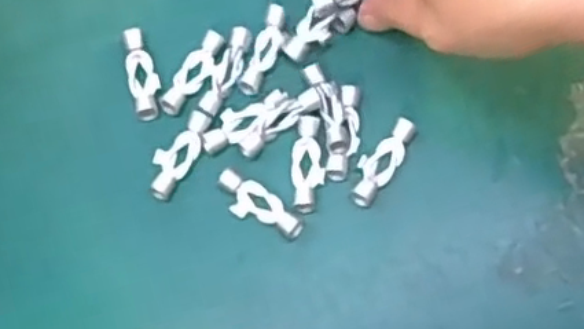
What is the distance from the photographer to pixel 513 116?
32.9cm

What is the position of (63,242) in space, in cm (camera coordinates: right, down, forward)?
(-8.9, 3.1, 32.3)

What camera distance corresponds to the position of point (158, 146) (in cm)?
33.0

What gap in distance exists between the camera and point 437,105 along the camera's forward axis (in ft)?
1.084

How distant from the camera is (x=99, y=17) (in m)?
0.349

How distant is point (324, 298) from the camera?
0.313m

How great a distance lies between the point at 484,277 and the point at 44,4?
0.212 metres

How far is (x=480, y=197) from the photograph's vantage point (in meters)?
0.321

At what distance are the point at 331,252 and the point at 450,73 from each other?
87 millimetres

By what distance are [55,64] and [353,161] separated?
130 mm

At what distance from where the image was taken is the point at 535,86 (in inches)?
13.11

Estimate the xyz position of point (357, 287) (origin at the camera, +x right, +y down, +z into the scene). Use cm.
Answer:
(2.5, 4.6, 31.3)

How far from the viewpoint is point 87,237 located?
1.058ft

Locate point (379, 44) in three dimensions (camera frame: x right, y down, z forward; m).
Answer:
(0.036, -0.049, 0.340)

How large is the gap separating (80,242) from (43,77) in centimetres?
7.2

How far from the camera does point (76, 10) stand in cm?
35.1

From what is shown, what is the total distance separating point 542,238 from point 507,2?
3.95 inches
